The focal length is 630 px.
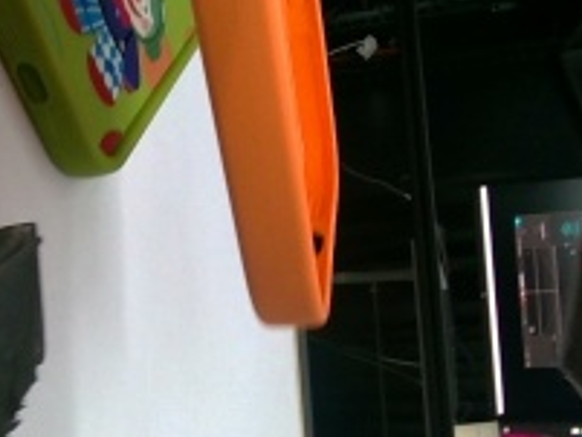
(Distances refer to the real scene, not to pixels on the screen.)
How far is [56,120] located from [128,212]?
60 millimetres

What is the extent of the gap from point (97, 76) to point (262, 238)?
4.65 inches

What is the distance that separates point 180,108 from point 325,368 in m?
1.714

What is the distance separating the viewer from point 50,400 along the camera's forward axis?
0.171 metres

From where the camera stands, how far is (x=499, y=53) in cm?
183.6

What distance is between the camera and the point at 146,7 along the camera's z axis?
0.746 ft

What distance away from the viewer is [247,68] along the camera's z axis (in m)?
0.081

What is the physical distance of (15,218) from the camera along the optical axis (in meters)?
0.163

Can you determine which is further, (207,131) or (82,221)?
(207,131)

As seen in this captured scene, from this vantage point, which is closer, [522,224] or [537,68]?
[522,224]

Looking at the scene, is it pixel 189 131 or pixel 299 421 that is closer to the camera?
pixel 189 131

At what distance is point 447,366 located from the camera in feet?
3.685

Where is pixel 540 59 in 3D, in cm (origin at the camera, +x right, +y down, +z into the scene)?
(69.5, -44.9, 181.9)

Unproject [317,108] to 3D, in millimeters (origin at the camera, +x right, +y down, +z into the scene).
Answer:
(6, -27, 157)

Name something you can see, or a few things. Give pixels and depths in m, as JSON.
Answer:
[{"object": "green phone case", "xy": [88, 21], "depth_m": 0.185}, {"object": "orange case", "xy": [273, 108], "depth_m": 0.083}]

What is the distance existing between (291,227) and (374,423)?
192.6 centimetres

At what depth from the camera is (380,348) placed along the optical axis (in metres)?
1.856

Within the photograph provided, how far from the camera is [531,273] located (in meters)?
1.679
